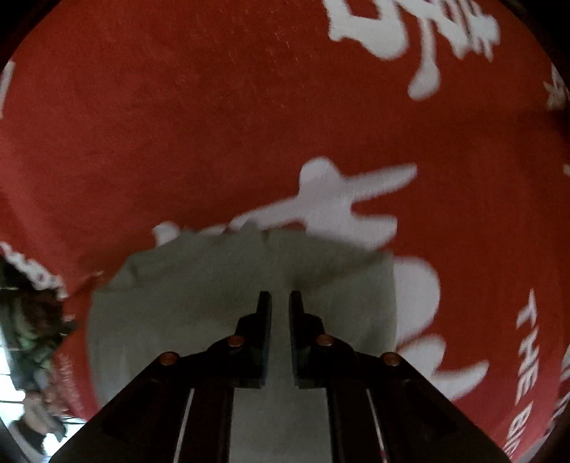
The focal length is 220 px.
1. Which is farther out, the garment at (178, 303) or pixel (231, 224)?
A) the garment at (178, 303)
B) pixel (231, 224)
B) pixel (231, 224)
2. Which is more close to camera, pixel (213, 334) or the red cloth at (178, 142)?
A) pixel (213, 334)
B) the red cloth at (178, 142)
B) the red cloth at (178, 142)
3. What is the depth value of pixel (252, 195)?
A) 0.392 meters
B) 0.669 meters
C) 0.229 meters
C) 0.229 meters
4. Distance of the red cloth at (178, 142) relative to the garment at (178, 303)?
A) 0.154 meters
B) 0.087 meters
A) 0.154 meters
